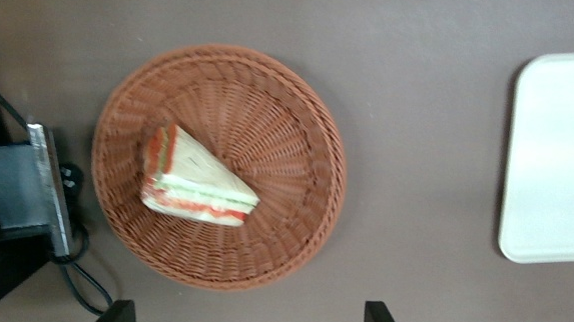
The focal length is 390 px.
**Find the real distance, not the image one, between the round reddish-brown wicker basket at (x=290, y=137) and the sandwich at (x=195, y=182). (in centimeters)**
I get 13.6 centimeters.

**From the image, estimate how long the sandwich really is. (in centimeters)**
Around 13.8 centimeters long.

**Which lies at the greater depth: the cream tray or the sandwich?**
Farther: the cream tray

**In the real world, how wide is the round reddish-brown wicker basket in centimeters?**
I'd say 29.0 centimeters.

